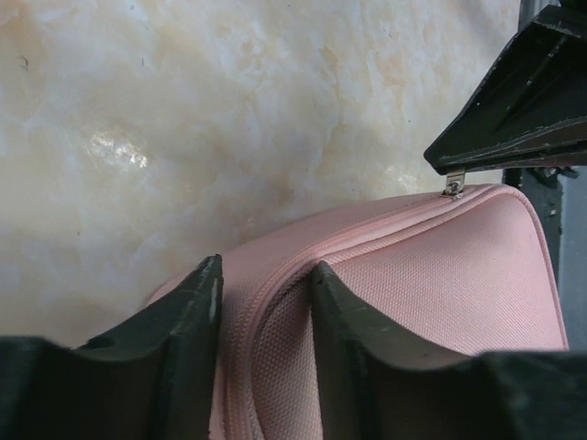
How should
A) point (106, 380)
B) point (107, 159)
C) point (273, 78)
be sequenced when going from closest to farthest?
point (106, 380)
point (107, 159)
point (273, 78)

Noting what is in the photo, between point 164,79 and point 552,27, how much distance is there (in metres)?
0.189

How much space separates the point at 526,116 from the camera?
0.639 ft

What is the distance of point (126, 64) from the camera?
7.80 inches

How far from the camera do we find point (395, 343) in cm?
7.6

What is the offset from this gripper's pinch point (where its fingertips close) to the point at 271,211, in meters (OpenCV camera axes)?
(-0.003, -0.025, 0.102)

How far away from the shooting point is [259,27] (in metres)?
0.258

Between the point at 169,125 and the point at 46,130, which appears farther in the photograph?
the point at 169,125

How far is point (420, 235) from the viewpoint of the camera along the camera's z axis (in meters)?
0.185

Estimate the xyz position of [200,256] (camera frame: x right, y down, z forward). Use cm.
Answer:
(-5.2, 2.0, 21.6)

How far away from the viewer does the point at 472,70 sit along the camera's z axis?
44.8 cm

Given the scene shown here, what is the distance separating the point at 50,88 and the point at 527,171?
0.522 m

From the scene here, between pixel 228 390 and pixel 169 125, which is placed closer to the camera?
pixel 228 390

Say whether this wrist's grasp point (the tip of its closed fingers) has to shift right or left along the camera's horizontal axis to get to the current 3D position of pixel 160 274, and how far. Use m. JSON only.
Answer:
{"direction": "left", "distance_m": 0.058}

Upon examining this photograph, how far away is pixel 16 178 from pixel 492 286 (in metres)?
0.230

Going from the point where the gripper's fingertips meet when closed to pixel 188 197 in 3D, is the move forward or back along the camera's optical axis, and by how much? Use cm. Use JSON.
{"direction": "forward", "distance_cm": 6.6}

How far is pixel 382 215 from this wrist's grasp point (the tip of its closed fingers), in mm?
61

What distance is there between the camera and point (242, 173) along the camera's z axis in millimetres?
239

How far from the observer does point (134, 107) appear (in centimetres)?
19.9

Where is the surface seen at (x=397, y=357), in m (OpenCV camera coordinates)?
(0.017, 0.022, 0.065)

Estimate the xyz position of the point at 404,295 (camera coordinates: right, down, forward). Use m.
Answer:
(0.045, 0.031, 0.168)

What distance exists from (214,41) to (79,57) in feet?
0.265

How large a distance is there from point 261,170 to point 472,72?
321mm

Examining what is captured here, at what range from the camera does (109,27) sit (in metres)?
0.194

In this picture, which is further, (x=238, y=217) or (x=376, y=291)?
(x=238, y=217)

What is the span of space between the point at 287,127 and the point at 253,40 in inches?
2.35

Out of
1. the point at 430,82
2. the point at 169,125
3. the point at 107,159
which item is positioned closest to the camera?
the point at 107,159
